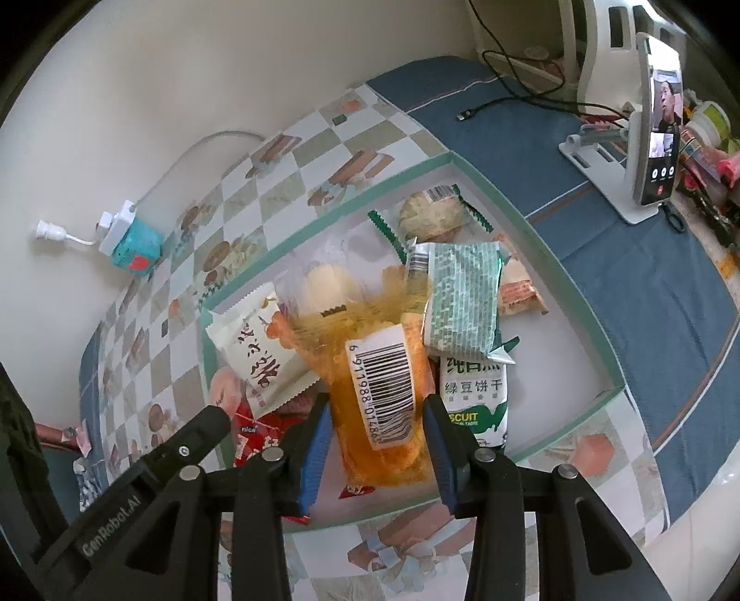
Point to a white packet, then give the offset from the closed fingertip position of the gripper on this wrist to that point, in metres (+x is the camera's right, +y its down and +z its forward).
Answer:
[259, 357], offset (-0.078, -0.015, 0.050)

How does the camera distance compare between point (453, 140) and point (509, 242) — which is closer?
point (509, 242)

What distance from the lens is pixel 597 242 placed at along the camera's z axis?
0.567ft

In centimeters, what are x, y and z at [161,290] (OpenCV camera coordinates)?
(-35.4, -5.9, 37.1)

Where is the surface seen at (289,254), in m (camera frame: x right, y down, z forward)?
(-0.080, -0.068, 0.254)

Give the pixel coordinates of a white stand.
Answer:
[614, 189]

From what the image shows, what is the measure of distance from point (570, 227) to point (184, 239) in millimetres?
527

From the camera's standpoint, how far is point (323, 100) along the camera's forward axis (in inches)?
14.13

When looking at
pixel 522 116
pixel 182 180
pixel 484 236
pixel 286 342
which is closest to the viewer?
pixel 286 342

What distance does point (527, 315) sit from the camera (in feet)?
0.586

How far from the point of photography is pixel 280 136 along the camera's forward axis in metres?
0.364

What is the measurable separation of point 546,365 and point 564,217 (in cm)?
12.9

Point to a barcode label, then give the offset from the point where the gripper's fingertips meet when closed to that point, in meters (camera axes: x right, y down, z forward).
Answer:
(385,394), offset (0.003, -0.007, -0.011)

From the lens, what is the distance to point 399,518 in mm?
168

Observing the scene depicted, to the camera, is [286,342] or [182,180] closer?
[286,342]

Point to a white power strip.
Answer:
[119,229]

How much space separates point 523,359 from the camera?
0.171 meters

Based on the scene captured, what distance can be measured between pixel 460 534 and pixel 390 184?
280 mm

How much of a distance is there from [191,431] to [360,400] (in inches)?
3.51

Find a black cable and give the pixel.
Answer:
(514, 93)

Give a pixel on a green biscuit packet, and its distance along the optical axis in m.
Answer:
(462,295), 0.139 m

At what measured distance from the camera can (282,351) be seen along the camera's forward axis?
0.179m

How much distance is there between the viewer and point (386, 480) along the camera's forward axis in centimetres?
12.6
